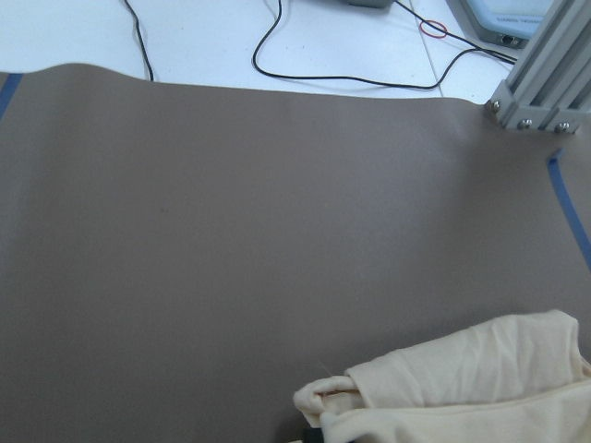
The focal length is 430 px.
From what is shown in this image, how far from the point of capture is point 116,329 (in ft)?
0.72

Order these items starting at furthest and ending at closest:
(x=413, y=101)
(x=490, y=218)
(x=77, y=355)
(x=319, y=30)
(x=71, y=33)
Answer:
(x=319, y=30)
(x=71, y=33)
(x=413, y=101)
(x=490, y=218)
(x=77, y=355)

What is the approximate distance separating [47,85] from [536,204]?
361 mm

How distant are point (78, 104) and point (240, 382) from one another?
0.23 metres

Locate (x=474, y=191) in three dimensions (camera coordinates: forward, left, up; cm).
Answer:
(30.3, -12.6, 2.3)

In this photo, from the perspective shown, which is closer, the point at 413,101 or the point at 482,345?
the point at 482,345

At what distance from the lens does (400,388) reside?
207mm

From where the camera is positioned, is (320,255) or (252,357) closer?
(252,357)

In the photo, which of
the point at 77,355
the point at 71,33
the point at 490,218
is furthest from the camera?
the point at 71,33

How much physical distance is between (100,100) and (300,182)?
0.16m

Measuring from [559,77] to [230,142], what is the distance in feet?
0.78

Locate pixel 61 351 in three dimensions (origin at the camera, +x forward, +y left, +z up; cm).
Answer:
(21.0, 11.5, -6.2)

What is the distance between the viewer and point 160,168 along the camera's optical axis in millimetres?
281

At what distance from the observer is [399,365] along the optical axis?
0.21 metres

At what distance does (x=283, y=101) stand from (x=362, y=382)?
217 millimetres

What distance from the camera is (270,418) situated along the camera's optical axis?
204 mm

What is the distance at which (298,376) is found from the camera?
0.713 ft

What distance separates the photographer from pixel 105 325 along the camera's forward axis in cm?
22.0

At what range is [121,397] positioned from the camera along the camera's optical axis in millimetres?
202

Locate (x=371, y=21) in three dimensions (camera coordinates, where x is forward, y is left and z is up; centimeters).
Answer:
(61.1, -10.8, 28.8)

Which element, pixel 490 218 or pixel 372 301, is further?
pixel 490 218

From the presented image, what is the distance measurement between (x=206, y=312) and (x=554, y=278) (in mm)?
215

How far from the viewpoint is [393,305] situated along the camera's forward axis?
24.6 cm
